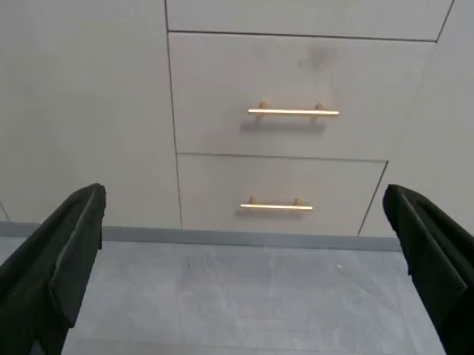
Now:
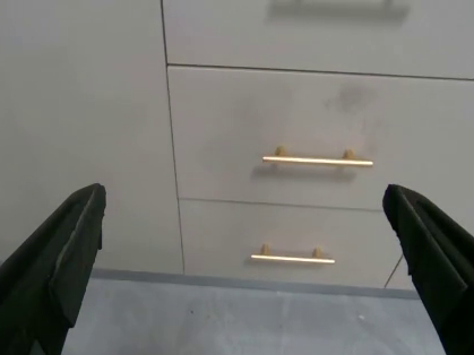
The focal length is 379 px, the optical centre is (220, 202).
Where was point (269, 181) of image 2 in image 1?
[254, 134]
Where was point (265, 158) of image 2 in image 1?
[250, 111]
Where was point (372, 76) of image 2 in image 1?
[334, 37]
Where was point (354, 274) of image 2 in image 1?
[330, 222]
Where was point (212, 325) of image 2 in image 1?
[207, 274]
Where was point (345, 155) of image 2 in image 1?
[316, 107]
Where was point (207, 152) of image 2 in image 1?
[201, 108]
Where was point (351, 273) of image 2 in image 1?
[327, 221]
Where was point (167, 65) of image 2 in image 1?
[168, 31]
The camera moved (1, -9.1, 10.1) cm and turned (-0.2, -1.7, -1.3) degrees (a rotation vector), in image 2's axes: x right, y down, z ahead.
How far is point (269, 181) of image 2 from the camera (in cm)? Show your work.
Match in image 1: (254, 134)
Lens distortion: small
With the camera's turn undone = (254, 134) rotated by (0.2, 1.7, 1.3) degrees = (267, 133)
Shift in y = 133 - 181 = -48 px
Pixels from centre = 133 - 202 = -69 px
Depth = (focal length * move down - pixels from centre * move ahead) / shift = (379 * (-9.1) - (-69) * 10.1) / (-48) = (-3448.9 - (-696.9)) / (-48) = -2752 / (-48) = 57.3 cm
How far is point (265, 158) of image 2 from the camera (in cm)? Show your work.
Match in image 1: (250, 111)
Lens distortion: small
With the camera's turn undone = (250, 111) rotated by (0.2, 1.7, 1.3) degrees = (263, 110)
Shift in y = 110 - 158 = -48 px
Pixels from centre = 110 - 202 = -92 px
Depth = (focal length * move down - pixels from centre * move ahead) / shift = (379 * (-9.1) - (-92) * 10.1) / (-48) = (-3448.9 - (-929.2)) / (-48) = -2519.7 / (-48) = 52.5 cm
